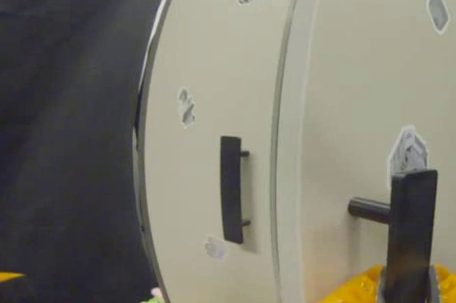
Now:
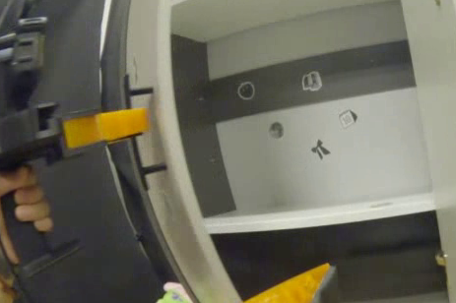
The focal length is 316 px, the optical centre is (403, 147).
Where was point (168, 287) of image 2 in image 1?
[154, 292]
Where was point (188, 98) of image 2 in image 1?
hidden
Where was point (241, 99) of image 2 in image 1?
hidden
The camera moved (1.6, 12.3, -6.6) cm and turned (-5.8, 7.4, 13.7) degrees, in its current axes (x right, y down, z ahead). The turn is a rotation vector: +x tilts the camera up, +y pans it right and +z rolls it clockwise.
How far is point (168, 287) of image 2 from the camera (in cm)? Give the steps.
Match in image 1: (154, 292)
Lens distortion: too large to triangulate
Estimated depth ≈ 60.5 cm
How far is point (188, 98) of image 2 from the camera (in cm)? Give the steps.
Match in image 1: hidden, so can't triangulate
Estimated depth ≈ 53.6 cm
